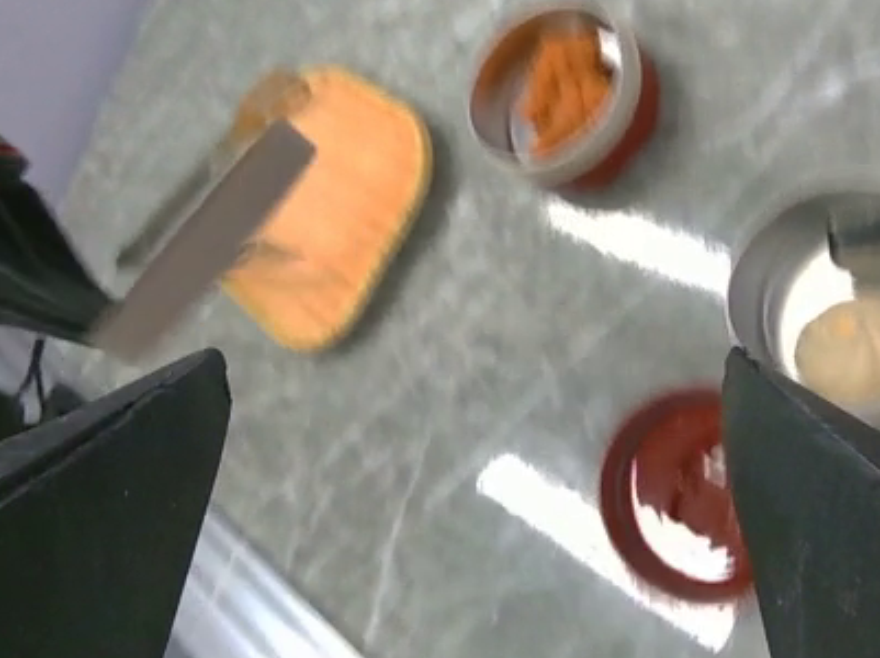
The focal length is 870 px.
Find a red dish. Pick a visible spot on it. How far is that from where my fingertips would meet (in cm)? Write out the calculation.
Where the fingertips would meet: at (470, 372), depth ≈ 14.9 cm
Red dish: at (672, 501), depth ≈ 46.4 cm
Forward = object depth - fingertip depth = 46.4 - 14.9 = 31.5 cm
Right of the fingertips ≈ 9.7 cm
Down from the fingertips ≈ 10.9 cm
Straight-line distance = sqrt(forward^2 + right^2 + down^2) = sqrt(31.5^2 + 9.7^2 + 10.9^2) = 34.7 cm
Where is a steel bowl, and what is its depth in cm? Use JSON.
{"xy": [766, 266], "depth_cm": 44.8}
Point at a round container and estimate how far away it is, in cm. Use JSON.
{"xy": [633, 128], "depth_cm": 50.8}
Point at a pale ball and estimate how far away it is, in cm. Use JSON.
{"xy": [859, 347], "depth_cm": 38.6}
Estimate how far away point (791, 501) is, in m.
0.113
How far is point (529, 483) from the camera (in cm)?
52.2
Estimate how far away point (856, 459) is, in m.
0.094
